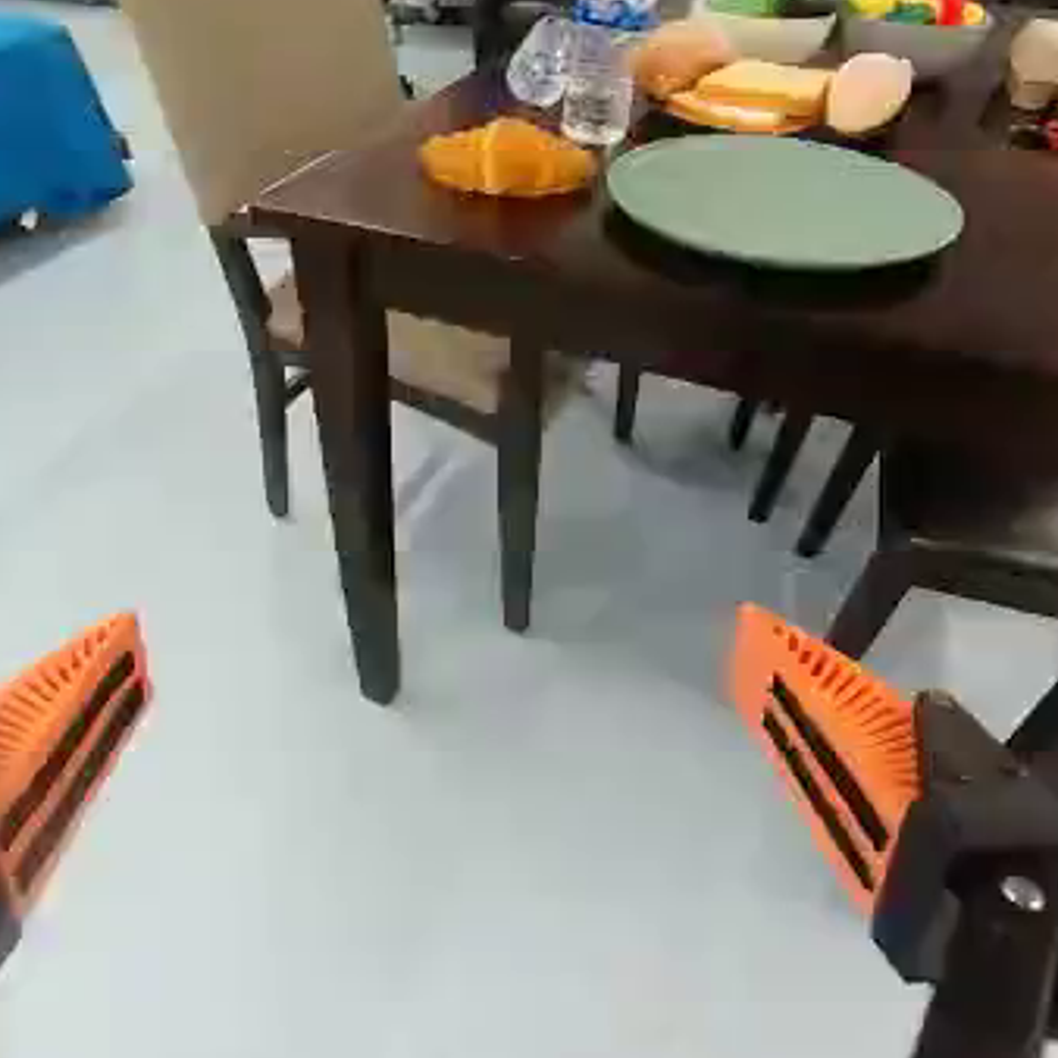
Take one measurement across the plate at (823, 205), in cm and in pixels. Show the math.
Physical size ≈ 25.2 cm
Edges: (607, 185), (962, 219)
Size in pixels = √((962 − 607)² + (219 − 185)²) = 357 px
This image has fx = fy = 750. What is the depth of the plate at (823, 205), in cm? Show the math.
Distance = focal length × physical size ÷ size in pixels = 750 × 25.2 ÷ 357 = 52.9 cm
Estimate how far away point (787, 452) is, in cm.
125.0
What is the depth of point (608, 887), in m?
0.870
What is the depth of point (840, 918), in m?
0.844
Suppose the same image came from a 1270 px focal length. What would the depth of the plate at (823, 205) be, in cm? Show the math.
Distance = focal length × physical size ÷ size in pixels = 1270 × 25.2 ÷ 357 = 89.6 cm
